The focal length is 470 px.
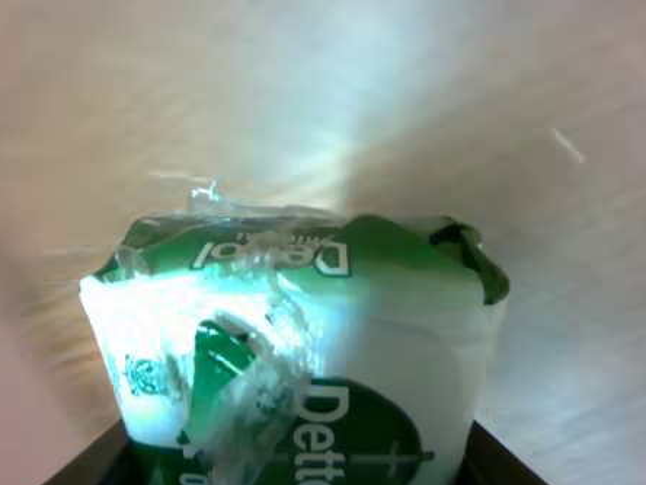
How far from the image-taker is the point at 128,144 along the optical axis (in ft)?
0.779

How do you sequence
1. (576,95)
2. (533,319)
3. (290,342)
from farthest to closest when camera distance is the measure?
(533,319)
(576,95)
(290,342)

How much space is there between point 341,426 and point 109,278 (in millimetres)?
37

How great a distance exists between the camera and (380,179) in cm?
22.1

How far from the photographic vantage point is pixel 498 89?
20.5cm

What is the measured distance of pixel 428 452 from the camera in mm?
66

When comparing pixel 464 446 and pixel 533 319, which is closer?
pixel 464 446

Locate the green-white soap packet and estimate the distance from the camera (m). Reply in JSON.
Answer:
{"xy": [314, 382], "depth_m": 0.061}

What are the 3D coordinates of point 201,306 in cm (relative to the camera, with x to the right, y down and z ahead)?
(-1.6, 0.8, 6.0)

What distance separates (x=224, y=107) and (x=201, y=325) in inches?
7.24

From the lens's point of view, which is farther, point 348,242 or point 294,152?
point 294,152

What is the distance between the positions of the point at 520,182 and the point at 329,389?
0.584 ft

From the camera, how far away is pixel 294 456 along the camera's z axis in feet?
0.214

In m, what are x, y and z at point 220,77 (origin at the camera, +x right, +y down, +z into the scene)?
(-0.049, -0.078, 0.222)

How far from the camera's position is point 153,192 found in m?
0.241

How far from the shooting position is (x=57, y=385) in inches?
9.95

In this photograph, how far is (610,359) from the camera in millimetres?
222

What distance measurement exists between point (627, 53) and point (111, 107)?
23.2 cm
